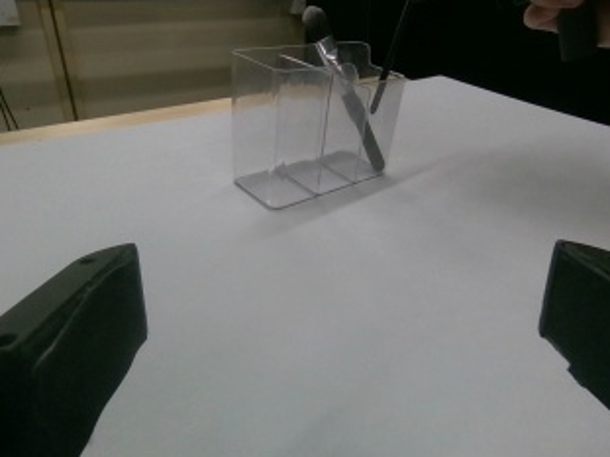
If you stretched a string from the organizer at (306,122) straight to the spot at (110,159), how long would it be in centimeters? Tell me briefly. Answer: Somewhere around 18.1 cm.
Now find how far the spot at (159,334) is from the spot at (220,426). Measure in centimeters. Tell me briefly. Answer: It comes to 6.0 cm.
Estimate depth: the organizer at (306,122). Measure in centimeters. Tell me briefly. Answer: Somewhere near 28.8 cm.
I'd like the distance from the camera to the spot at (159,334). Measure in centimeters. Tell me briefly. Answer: I'd say 20.8 cm.
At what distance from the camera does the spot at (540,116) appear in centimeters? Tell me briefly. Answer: I'd estimate 56.4 cm.
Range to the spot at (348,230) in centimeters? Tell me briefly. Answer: Roughly 30.1 cm.
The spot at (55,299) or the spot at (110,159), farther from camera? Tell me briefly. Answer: I think the spot at (110,159).
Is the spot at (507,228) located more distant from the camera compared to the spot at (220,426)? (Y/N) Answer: Y
